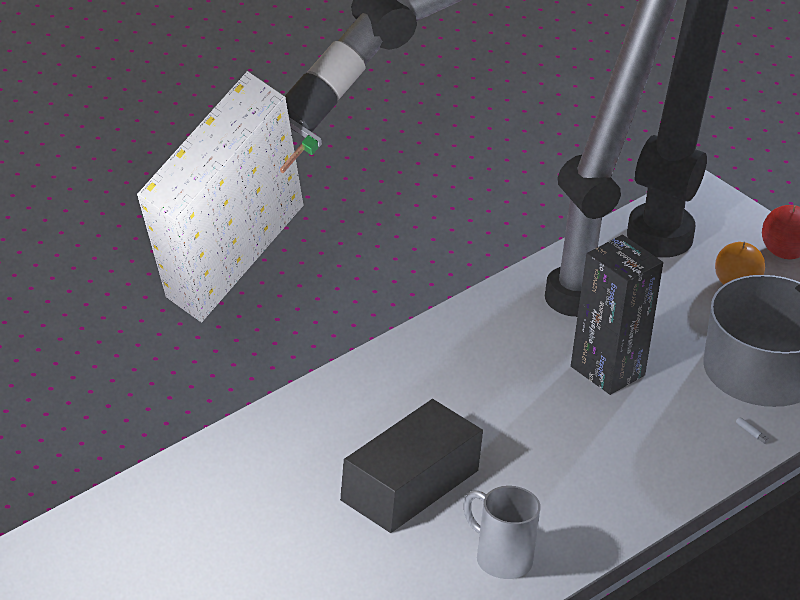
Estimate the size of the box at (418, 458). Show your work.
Actual size ≈ 19.0 cm
Opposite edges: (351, 507), (470, 422)
Apparent size = √((470 - 351)² + (507 - 422)²) = 146 px
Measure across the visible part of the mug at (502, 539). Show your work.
Actual size ≈ 11.4 cm
Opposite edges: (502, 486), (502, 578)
Apparent size = 578 - 486 = 92 px
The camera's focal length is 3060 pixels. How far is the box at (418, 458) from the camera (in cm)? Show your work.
Distance = focal length · actual size / apparent size = 3060 · 19.0 / 146 = 398.2 cm
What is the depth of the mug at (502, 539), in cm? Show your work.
Distance = focal length · actual size / apparent size = 3060 · 11.4 / 92 = 379.2 cm
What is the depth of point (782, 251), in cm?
435.6
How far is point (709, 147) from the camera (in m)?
6.005
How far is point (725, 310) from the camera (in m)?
4.205
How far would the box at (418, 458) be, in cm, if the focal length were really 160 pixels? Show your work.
Distance = focal length · actual size / apparent size = 160 · 19.0 / 146 = 20.8 cm
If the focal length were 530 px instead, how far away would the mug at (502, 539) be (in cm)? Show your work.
Distance = focal length · actual size / apparent size = 530 · 11.4 / 92 = 65.7 cm
